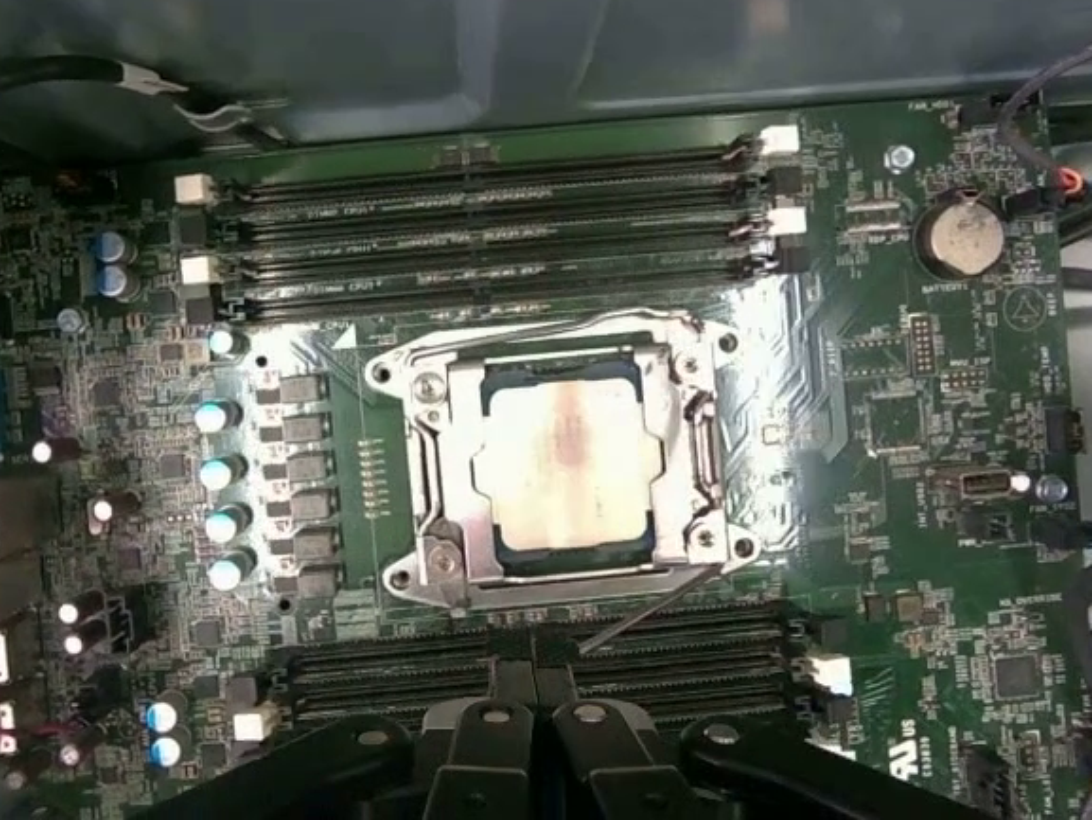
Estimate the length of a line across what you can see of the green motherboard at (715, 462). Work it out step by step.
Physical span ~ 28.4 cm
Edge pixels: (59, 475), (1074, 456)
Apparent span = sqrt((1074 - 59)**2 + (475 - 456)**2) = 1015 px
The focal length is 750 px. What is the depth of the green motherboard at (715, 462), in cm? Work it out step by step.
Depth = focal length * physical span / apparent span = 750 * 28.4 / 1015 = 21.0 cm
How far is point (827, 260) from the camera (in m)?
0.208
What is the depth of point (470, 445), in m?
0.199
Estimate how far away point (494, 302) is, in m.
0.204
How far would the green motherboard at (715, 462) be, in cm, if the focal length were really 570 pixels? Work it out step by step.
Depth = focal length * physical span / apparent span = 570 * 28.4 / 1015 = 15.9 cm
